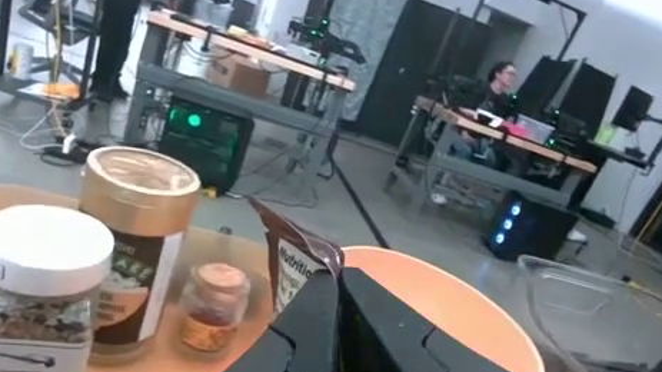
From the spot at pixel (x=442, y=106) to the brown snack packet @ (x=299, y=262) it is 357cm.
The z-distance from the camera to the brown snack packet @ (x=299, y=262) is 11cm.
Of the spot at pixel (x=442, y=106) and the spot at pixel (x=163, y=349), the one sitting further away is the spot at pixel (x=442, y=106).
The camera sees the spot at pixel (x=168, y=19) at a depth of 262cm.
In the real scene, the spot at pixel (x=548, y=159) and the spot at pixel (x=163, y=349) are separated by 382cm, point to point.
